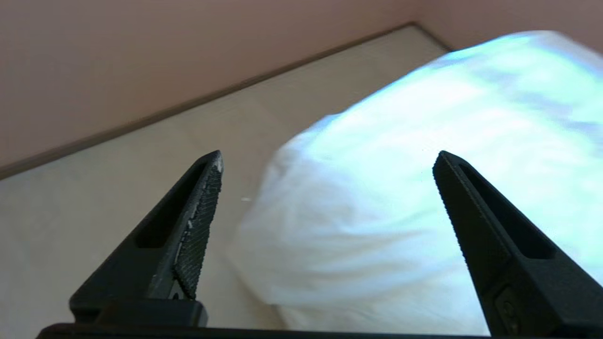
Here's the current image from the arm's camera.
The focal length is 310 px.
> What's the distance from my viewpoint to the floor near (118, 189)? Tell me briefly.
102 cm.
> Along the viewing direction, how far away is the spot at pixel (340, 294)? Tell me briefly.
Looks like 60 cm.
> Out of the spot at pixel (140, 107) and the spot at pixel (300, 280), which one is the farther away? Tell me briefly.
the spot at pixel (140, 107)
> The spot at pixel (135, 121) is less than 45 cm from camera, true? (Y/N)
N
> How far is the spot at pixel (178, 50) from where the picture was taken? Answer in a sentence.
That's 103 cm.
> How much further from the lens than the spot at pixel (546, 125) is the spot at pixel (103, 253)? Tell me briefly.
About 16 cm.
> What's the 3D distance the floor near (118, 189) to the spot at pixel (135, 121)? Tell me briefly.
Straight line: 26 cm.
